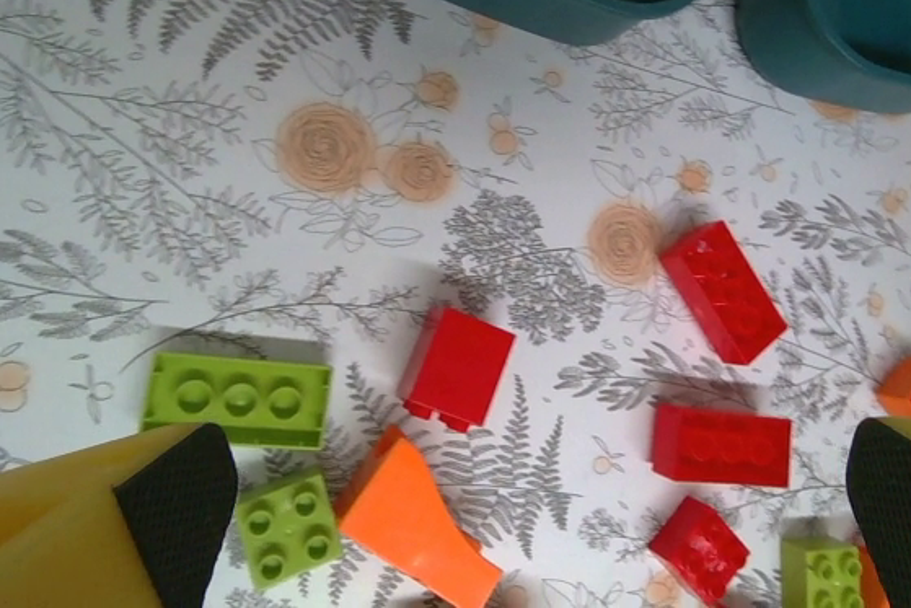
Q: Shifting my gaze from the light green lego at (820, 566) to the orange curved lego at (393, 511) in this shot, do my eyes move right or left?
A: left
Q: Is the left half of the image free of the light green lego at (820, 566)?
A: yes
